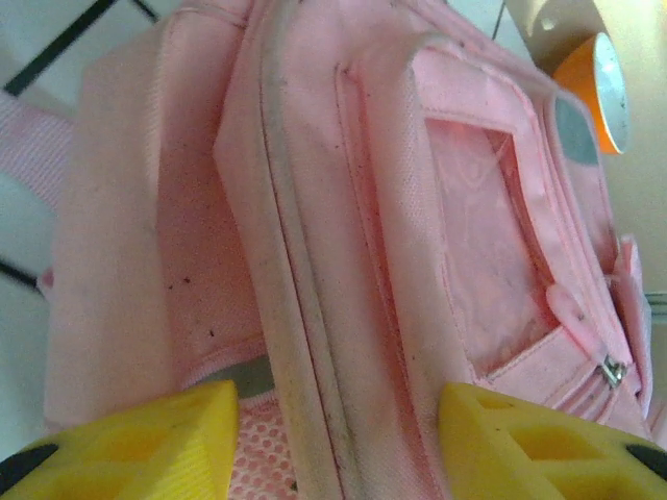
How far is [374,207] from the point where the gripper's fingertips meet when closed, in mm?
46

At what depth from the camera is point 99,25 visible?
0.14 metres

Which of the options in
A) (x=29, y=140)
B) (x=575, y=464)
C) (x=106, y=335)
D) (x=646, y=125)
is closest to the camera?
(x=575, y=464)

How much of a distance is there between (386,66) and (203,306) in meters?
0.07

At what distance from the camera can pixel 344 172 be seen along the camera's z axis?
0.318ft

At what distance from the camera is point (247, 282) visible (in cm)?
9.3

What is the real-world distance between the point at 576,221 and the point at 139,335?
18.8cm

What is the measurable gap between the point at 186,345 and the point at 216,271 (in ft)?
0.06

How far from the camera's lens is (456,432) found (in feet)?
0.27

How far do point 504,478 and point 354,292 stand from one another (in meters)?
0.04

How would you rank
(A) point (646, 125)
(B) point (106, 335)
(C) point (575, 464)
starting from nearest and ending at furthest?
(C) point (575, 464) < (B) point (106, 335) < (A) point (646, 125)

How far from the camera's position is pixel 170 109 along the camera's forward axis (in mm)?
92

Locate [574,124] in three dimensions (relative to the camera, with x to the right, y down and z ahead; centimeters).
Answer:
(12.8, -6.7, 21.5)

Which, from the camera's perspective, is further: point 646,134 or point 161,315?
point 646,134

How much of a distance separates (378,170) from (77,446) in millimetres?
78

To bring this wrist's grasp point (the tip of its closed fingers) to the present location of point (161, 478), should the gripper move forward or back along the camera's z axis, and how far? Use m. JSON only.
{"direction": "back", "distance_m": 0.037}

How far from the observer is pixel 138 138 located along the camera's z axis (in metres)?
0.09

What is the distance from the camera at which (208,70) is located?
0.10 metres

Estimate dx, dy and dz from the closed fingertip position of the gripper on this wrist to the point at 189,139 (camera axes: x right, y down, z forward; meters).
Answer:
(-0.034, -0.060, 0.000)

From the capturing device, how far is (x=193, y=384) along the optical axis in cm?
8.6

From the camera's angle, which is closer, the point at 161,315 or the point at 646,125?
the point at 161,315

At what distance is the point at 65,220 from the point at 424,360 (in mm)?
82

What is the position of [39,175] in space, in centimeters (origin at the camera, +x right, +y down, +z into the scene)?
(-8.7, -2.3, 12.1)

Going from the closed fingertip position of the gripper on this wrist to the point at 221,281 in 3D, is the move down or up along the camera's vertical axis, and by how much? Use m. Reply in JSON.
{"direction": "up", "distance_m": 0.028}

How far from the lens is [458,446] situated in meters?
0.08

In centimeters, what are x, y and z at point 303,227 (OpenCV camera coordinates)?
(-0.6, -0.5, 8.7)

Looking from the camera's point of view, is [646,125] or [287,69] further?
[646,125]
